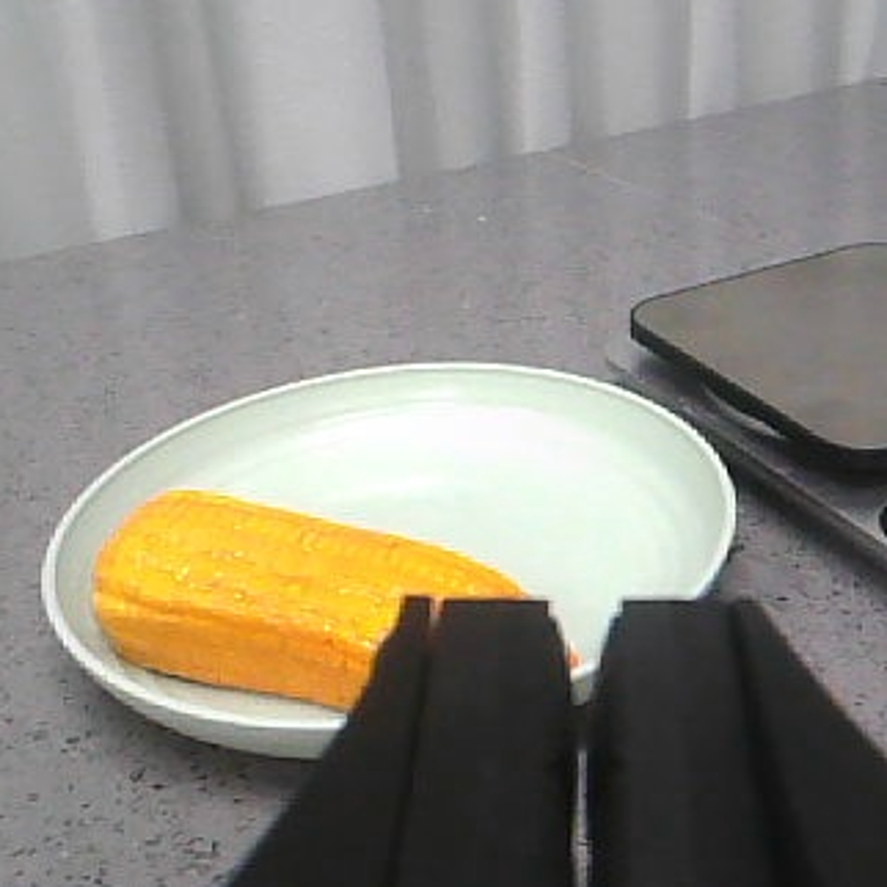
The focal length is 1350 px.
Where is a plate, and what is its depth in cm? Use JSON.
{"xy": [535, 469], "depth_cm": 46.0}
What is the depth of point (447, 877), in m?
0.080
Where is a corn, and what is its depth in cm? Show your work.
Pixel: (221, 590)
Edges: (283, 692), (324, 518)
Span in the image = √((324 − 283)² + (692 − 518)²) = 179 px
True span ≈ 4.7 cm
Distance from the camera = focal length × true span ÷ span in the image = 1350 × 4.7 ÷ 179 = 35.4 cm
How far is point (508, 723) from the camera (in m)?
0.095
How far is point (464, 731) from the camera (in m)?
0.094
